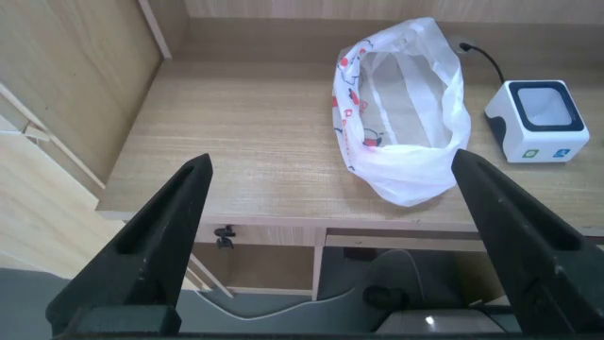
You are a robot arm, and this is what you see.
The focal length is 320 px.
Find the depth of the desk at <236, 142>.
Maybe 48.6 cm.
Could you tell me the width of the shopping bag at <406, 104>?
Best guess: 21.0 cm.
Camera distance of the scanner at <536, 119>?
Close to 43.7 cm.
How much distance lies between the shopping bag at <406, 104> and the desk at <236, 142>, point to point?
Straight line: 28.9 cm.
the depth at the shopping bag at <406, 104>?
About 52.9 cm.
